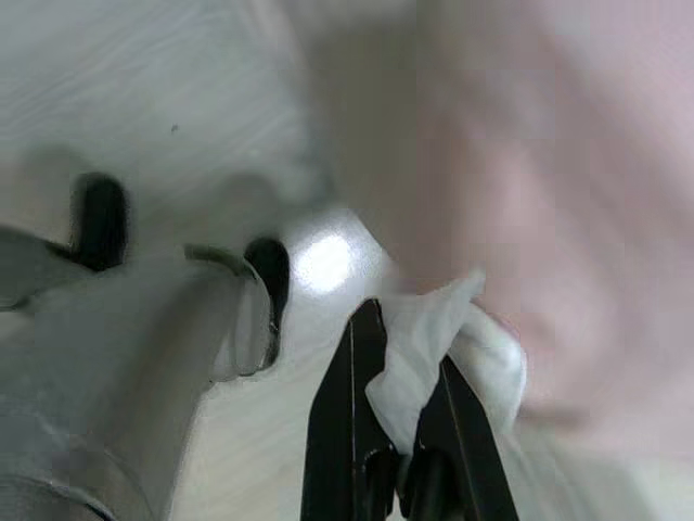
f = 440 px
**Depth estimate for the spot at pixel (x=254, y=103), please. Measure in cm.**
58.4 centimeters.

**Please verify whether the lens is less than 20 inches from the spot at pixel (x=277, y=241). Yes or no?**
No.

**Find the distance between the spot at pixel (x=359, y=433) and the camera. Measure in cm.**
6.7 centimeters.

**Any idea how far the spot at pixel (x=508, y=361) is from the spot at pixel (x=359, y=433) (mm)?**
42 millimeters.

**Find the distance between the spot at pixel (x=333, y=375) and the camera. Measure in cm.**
7.5 centimeters.

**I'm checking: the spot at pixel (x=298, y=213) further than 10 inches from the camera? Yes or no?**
Yes.

